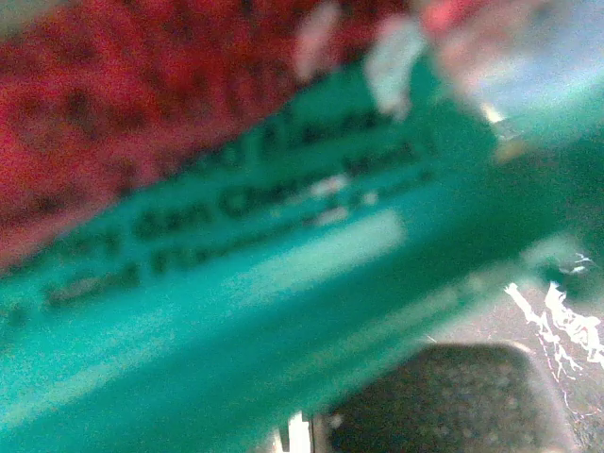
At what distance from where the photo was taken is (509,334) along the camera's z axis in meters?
0.23

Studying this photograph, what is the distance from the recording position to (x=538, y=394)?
3.2cm

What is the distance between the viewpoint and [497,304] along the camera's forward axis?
227 millimetres

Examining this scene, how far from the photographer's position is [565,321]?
235 millimetres

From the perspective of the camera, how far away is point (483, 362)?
0.03 metres

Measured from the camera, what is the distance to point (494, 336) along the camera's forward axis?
222mm
